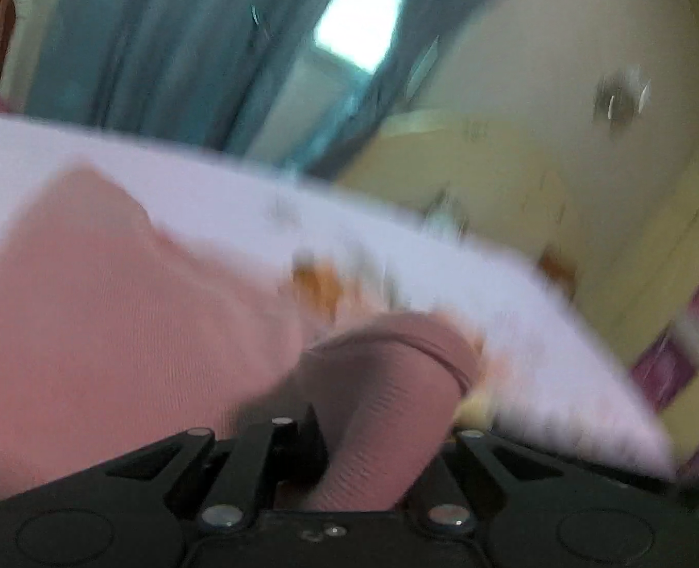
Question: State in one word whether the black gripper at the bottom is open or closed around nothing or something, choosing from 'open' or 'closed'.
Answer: Closed

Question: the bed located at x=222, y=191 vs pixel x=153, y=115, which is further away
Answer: pixel x=153, y=115

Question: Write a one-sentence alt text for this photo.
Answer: A black gripper holds a fold of pink ribbed fabric over a pale bed in a blurry, tilted view of a bedroom.

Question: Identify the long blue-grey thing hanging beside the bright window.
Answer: It is a curtain.

